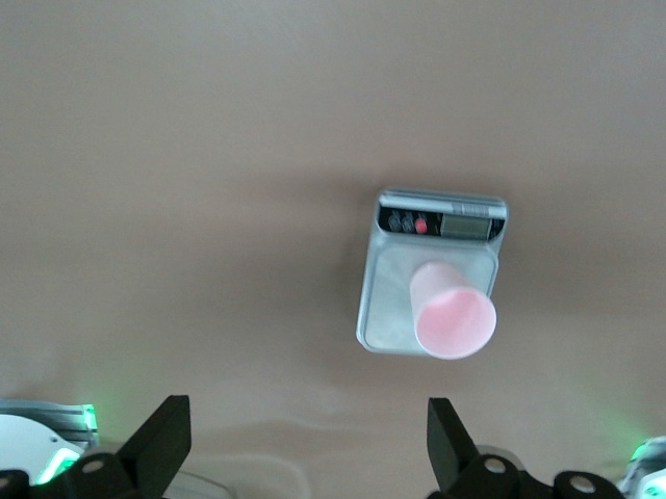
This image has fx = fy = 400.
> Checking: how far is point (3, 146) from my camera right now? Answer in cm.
roughly 41.6 cm
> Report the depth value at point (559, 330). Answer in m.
roughly 0.530 m
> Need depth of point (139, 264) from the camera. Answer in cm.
roughly 47.7 cm
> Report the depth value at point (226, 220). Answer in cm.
roughly 45.7 cm
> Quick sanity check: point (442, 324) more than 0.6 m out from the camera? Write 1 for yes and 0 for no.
0
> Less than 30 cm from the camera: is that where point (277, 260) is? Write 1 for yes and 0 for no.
0
